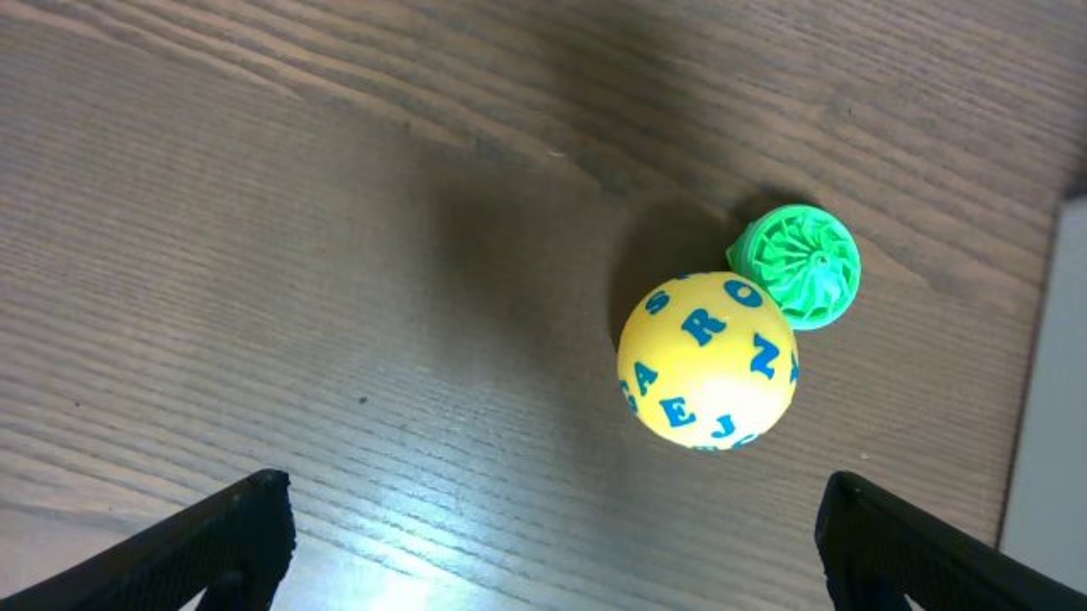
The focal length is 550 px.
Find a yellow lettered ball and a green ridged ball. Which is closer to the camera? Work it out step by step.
Yellow lettered ball: pixel (709, 360), depth: about 18.0 cm
Green ridged ball: pixel (799, 263), depth: about 21.9 cm
Depths: 18.0 < 21.9
Closer: yellow lettered ball
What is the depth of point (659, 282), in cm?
24.4
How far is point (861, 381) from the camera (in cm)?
24.9
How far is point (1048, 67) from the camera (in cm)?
26.8
